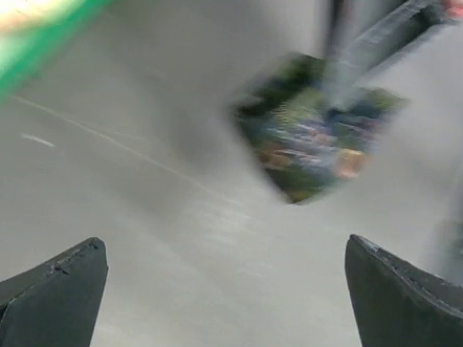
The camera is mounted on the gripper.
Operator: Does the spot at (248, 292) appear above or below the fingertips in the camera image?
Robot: below
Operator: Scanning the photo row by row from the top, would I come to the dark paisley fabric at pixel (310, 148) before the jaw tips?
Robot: yes
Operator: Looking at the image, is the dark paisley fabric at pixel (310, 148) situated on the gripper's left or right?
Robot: right
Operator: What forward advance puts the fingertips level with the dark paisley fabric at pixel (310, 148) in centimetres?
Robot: approximately 10 centimetres
